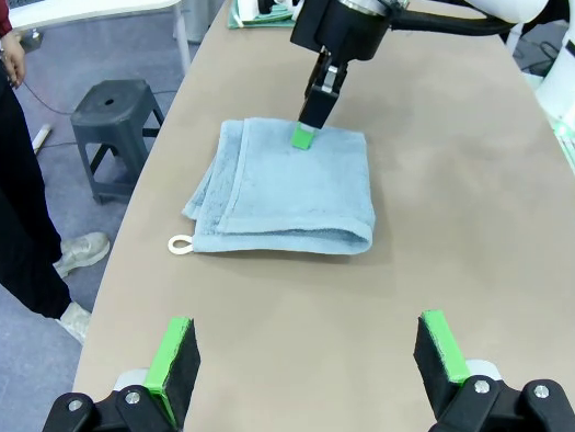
Is the stool at (117, 121) out past 2.4 m from the camera?
(1) Yes
(2) No
2
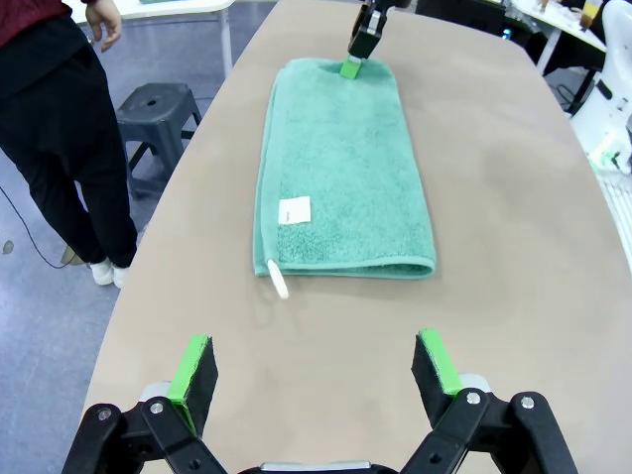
Is the white label at (296, 211) out past 0.2 m from the camera?
(1) Yes
(2) No
1
